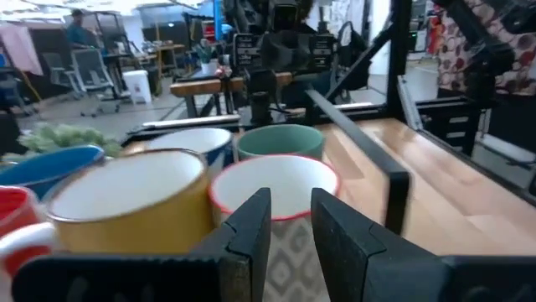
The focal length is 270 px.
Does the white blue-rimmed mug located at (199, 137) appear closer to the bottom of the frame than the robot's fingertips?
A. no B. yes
A
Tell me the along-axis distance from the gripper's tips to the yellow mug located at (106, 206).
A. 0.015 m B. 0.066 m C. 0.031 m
B
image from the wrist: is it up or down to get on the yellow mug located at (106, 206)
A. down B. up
A
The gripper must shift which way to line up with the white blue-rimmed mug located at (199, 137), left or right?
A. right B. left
B
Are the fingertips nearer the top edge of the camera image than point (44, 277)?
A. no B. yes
B
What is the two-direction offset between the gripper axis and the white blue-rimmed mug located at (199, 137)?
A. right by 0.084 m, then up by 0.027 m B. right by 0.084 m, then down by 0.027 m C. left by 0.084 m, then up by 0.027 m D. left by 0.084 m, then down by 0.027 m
D
